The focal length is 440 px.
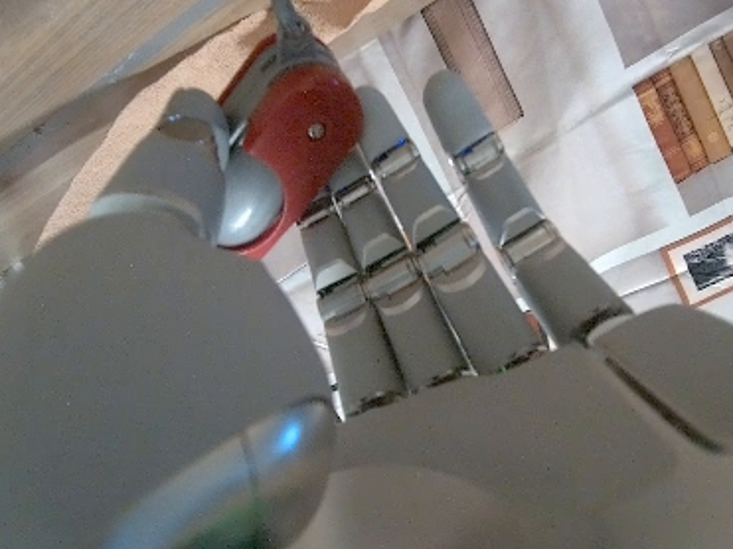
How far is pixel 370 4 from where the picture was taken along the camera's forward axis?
12.14 inches

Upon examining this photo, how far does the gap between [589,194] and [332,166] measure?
17.09 inches

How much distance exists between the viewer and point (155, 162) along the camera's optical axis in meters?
0.086

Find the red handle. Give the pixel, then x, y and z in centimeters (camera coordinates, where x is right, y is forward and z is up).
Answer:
(295, 115), at (-1.9, 11.5, 3.8)

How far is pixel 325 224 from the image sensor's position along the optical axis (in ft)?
0.439

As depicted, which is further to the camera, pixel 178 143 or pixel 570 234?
pixel 570 234

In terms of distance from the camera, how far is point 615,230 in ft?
1.567

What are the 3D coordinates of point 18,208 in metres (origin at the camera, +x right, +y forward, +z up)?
(-0.378, 0.489, 0.067)

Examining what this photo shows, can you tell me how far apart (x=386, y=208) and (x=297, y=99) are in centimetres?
3.7

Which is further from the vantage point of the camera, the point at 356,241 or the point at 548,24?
the point at 548,24

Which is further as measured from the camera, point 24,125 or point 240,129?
point 24,125

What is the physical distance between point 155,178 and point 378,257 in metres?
0.060

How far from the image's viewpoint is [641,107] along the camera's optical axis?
1.448 feet

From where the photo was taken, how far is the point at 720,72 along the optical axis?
0.415 metres

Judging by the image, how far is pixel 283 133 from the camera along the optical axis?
4.62 inches

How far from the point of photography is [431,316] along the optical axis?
11.3 cm

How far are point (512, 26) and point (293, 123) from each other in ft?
1.425

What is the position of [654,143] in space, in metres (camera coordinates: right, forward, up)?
(0.300, 0.446, 0.126)
